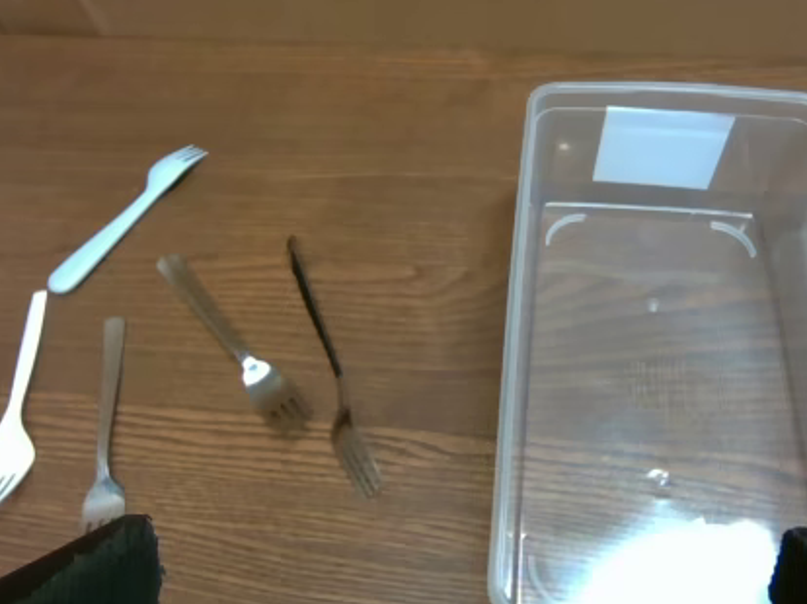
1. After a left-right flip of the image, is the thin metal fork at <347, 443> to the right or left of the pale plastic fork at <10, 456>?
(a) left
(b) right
a
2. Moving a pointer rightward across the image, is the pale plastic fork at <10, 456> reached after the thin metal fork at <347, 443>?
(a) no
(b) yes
a
